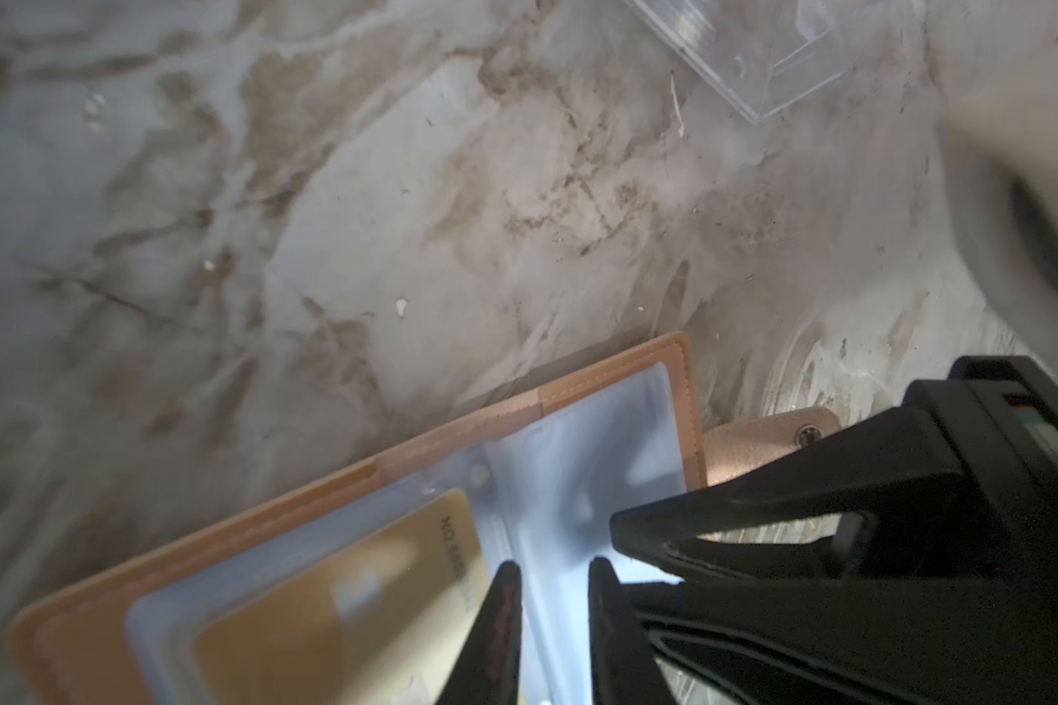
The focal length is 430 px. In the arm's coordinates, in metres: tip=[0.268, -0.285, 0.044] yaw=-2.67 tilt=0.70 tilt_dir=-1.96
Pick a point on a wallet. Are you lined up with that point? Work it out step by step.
Wallet: at (319, 600)
Where the gripper would land, going straight down: (511, 540)
Error right in the image ≈ -0.045 m
Error up in the image ≈ 0.000 m
Image right, in the arm's axes = (cos(yaw), sin(yaw)) = (cos(-2.67), sin(-2.67)) = (-0.891, -0.454)
Image up, in the arm's axes = (-sin(yaw), cos(yaw)) = (0.454, -0.891)
Move = error right × image right + error up × image up = -0.045 × (-0.891, -0.454) + 0.000 × (0.454, -0.891) = (0.040, 0.020) m
Goal = tip + move = (0.268, -0.285) + (0.040, 0.020) = (0.308, -0.265) m
Distance to move = √(0.040² + 0.020²) = 0.045 m
Lined up (within 0.02 m)? 0.045 ≥ 0.02, so no
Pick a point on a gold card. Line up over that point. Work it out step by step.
Gold card: at (357, 627)
Where the gripper would land, going straight down: (511, 540)
Error right in the image ≈ -0.037 m
Error up in the image ≈ -0.007 m
Image right, in the arm's axes = (cos(yaw), sin(yaw)) = (cos(-2.67), sin(-2.67)) = (-0.891, -0.454)
Image up, in the arm's axes = (-sin(yaw), cos(yaw)) = (0.454, -0.891)
Move = error right × image right + error up × image up = -0.037 × (-0.891, -0.454) + (-0.007) × (0.454, -0.891) = (0.030, 0.023) m
Goal = tip + move = (0.268, -0.285) + (0.030, 0.023) = (0.298, -0.262) m
Distance to move = √(0.030² + 0.023²) = 0.038 m
Lined up before the move (within 0.02 m)? 0.038 ≥ 0.02, so no
